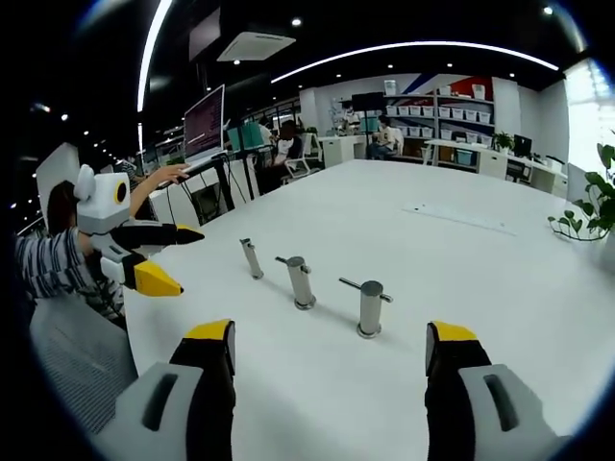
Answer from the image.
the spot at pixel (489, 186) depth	56.1 cm.
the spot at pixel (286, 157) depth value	251.2 cm.
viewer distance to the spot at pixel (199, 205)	204.2 cm.
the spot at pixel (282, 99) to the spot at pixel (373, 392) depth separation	522.5 cm.
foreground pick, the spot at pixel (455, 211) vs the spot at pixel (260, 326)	The spot at pixel (260, 326).
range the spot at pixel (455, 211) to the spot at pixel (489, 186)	38.5 cm.
